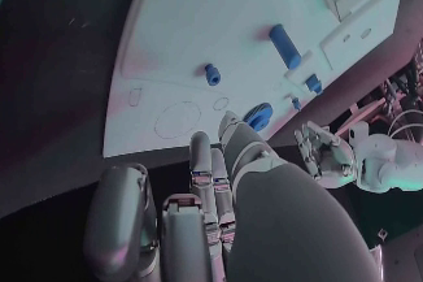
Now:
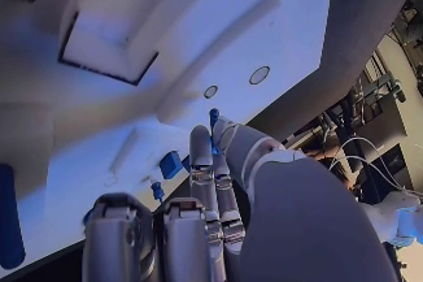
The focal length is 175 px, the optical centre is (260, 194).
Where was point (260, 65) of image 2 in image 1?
[367, 27]
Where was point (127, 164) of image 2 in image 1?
[296, 71]
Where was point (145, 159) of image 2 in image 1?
[303, 72]
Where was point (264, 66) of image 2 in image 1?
[368, 28]
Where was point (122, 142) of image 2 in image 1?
[303, 54]
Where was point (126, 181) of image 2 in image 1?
[284, 88]
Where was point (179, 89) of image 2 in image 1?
[337, 32]
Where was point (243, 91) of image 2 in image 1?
[356, 42]
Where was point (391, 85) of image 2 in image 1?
out of view
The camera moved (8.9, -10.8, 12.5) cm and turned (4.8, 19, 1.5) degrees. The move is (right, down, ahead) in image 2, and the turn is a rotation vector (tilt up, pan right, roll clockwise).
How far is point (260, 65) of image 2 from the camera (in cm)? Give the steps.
Same point in image 1: (367, 27)
Lens distortion: too large to triangulate
Depth ≈ 13.4 cm
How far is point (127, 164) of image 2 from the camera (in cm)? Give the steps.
Same point in image 1: (296, 71)
Lens distortion: too large to triangulate
Depth ≈ 13.1 cm
